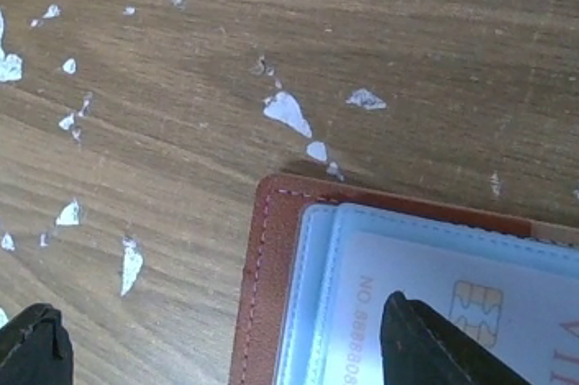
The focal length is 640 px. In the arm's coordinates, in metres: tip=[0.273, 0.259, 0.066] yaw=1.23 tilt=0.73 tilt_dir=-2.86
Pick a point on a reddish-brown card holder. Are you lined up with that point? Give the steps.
Reddish-brown card holder: pixel (248, 380)
Going straight down, the gripper lands at: (324, 296)
Error right in the picture ≈ -0.020 m
Error up in the picture ≈ -0.021 m
Picture right, in the arm's axes = (cos(yaw), sin(yaw)) = (cos(1.23), sin(1.23)) = (0.334, 0.942)
Picture up, in the arm's axes = (-sin(yaw), cos(yaw)) = (-0.942, 0.334)
Move = error right * picture right + error up * picture up = -0.020 * (0.334, 0.942) + (-0.021) * (-0.942, 0.334) = (0.013, -0.026) m
New position = tip + move = (0.273, 0.259) + (0.013, -0.026) = (0.286, 0.233) m
Distance to move = sqrt(0.013^2 + (-0.026)^2) = 0.029 m
Lined up (within 0.02 m)? 0.029 >= 0.02, so no
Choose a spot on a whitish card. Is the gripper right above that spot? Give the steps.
Whitish card: pixel (501, 321)
Going straight down, the gripper lands at: (324, 296)
Error right in the picture ≈ 0.034 m
Error up in the picture ≈ -0.003 m
Picture right, in the arm's axes = (cos(yaw), sin(yaw)) = (cos(1.23), sin(1.23)) = (0.334, 0.942)
Picture up, in the arm's axes = (-sin(yaw), cos(yaw)) = (-0.942, 0.334)
Move = error right * picture right + error up * picture up = 0.034 * (0.334, 0.942) + (-0.003) * (-0.942, 0.334) = (0.014, 0.031) m
New position = tip + move = (0.273, 0.259) + (0.014, 0.031) = (0.287, 0.290) m
Distance to move = sqrt(0.014^2 + 0.031^2) = 0.034 m
Lined up (within 0.02 m)? 0.034 >= 0.02, so no
